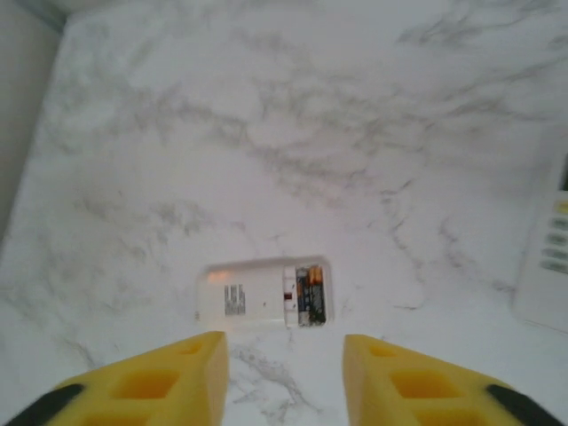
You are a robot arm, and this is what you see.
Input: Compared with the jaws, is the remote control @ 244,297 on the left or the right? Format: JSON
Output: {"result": "left"}
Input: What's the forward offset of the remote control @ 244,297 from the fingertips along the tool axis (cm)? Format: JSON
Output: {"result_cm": 17.5}
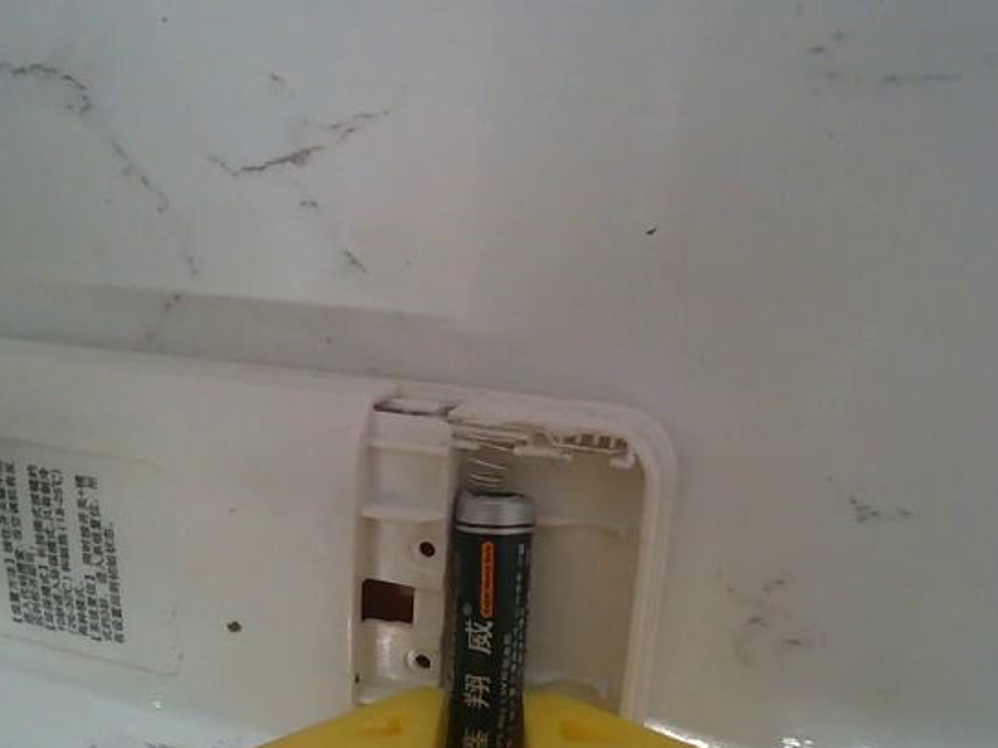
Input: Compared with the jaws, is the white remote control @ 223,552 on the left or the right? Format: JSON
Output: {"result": "left"}
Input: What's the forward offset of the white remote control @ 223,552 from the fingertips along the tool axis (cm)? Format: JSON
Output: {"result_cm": 1.0}
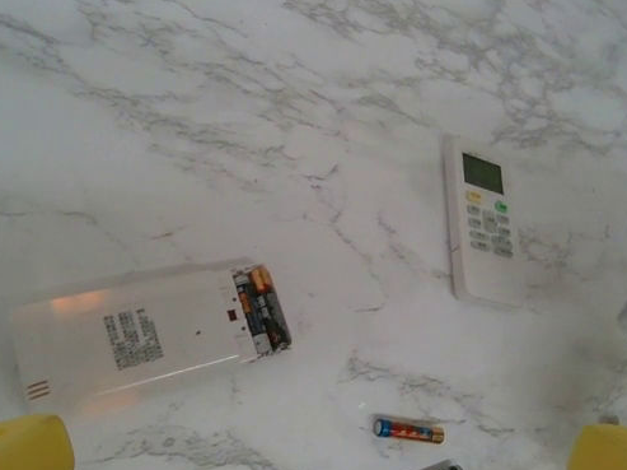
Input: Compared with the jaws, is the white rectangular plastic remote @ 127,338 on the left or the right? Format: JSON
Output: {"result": "left"}
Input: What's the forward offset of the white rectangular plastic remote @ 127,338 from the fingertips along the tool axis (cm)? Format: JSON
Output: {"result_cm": 11.6}
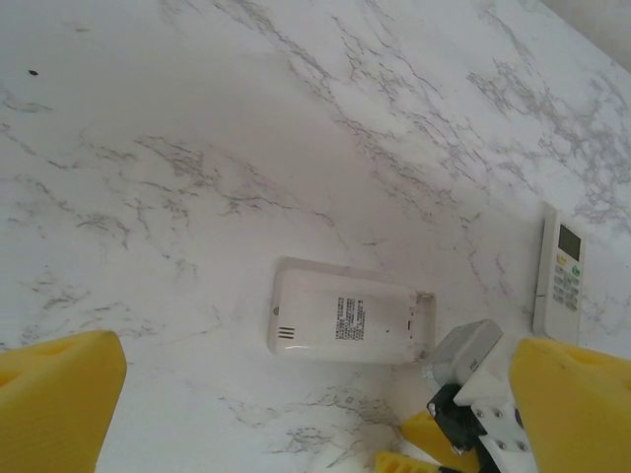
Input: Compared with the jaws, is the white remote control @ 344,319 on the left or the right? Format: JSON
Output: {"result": "right"}
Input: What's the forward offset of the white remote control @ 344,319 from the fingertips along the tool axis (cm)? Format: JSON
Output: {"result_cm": 11.5}
